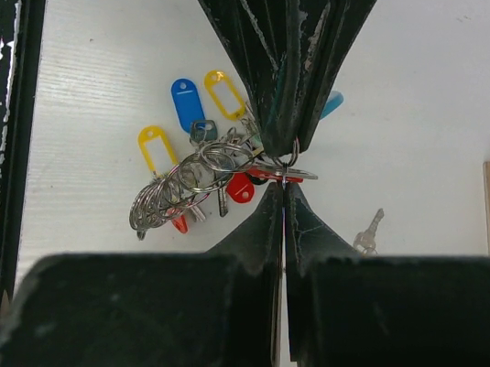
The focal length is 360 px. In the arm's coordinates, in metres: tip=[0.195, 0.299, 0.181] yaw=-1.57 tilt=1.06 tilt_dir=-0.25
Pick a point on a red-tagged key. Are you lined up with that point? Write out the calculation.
Red-tagged key: pixel (239, 188)
Going straight down, the gripper lands at: (202, 189)
Error right in the picture: about 0.031 m
Error up in the picture: about 0.001 m
Picture right, in the arm's axes = (cos(yaw), sin(yaw)) = (cos(-1.57), sin(-1.57)) = (0.001, -1.000)
Picture up, in the arm's axes = (-sin(yaw), cos(yaw)) = (1.000, 0.001)
Move = error right * picture right + error up * picture up = 0.031 * (0.001, -1.000) + 0.001 * (1.000, 0.001) = (0.001, -0.031) m
Target = tip + move = (0.195, 0.299) + (0.001, -0.031) = (0.196, 0.268) m
Length of the move = sqrt(0.001^2 + (-0.031)^2) = 0.031 m
Lined up (within 0.02 m)? 0.031 >= 0.02, so no
